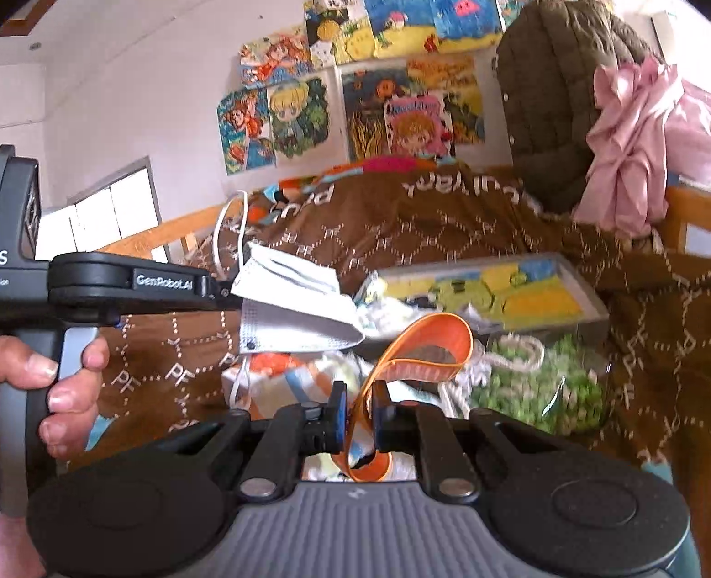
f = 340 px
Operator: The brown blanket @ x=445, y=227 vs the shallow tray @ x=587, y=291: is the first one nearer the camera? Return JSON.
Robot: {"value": false}
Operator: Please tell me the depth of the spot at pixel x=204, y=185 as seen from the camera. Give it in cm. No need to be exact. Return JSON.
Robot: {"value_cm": 143}
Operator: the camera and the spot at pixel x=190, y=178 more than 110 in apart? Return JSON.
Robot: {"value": false}
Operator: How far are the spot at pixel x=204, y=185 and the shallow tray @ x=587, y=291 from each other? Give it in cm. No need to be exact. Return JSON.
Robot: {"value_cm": 154}
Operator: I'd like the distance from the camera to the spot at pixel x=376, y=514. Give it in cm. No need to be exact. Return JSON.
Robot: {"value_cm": 5}
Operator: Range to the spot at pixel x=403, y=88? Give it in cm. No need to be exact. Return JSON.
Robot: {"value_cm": 112}
